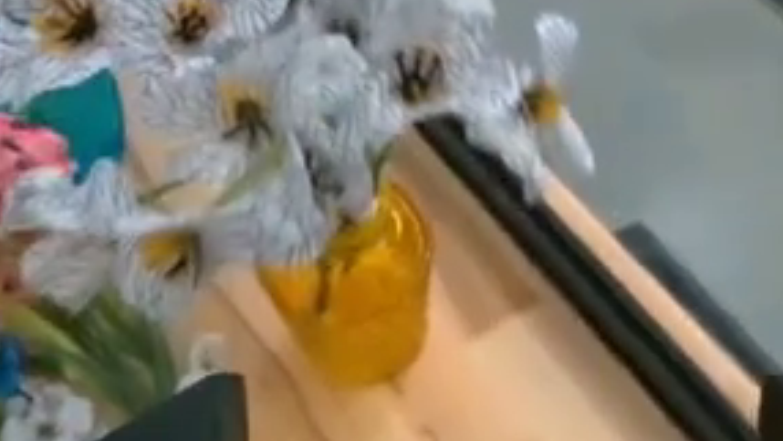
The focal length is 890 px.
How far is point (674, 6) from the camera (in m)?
1.743
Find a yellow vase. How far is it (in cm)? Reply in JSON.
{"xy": [357, 291], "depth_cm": 35.6}
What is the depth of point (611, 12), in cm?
174.0
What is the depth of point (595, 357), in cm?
41.5
